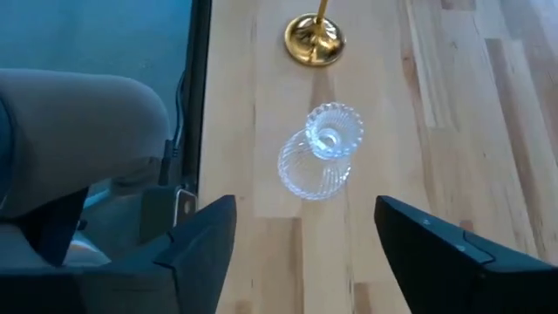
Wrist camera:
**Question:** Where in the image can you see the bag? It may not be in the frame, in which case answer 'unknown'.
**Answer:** unknown

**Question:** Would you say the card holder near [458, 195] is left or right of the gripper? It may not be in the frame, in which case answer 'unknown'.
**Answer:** unknown

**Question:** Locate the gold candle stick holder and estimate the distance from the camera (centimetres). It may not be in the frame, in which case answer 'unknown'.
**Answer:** [315, 39], 29.9 centimetres

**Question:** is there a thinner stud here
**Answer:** No.

